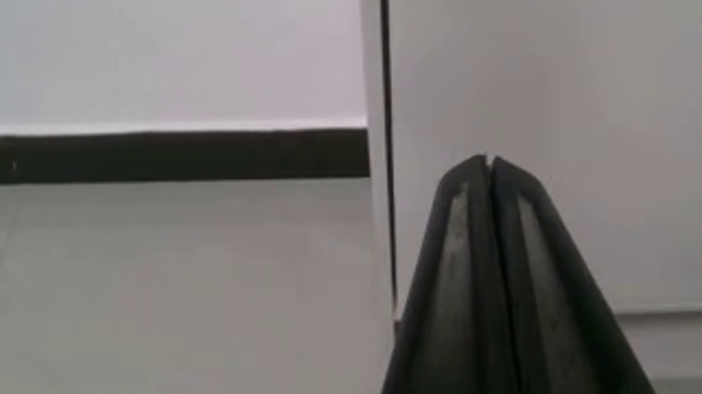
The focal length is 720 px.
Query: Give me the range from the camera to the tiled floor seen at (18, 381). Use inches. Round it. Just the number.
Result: 23
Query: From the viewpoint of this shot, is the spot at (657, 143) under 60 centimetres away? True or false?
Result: true
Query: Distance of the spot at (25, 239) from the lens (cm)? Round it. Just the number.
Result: 67
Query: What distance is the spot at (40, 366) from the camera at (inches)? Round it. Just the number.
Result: 23
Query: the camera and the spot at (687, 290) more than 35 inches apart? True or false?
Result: false
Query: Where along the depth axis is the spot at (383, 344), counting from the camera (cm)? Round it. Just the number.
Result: 58
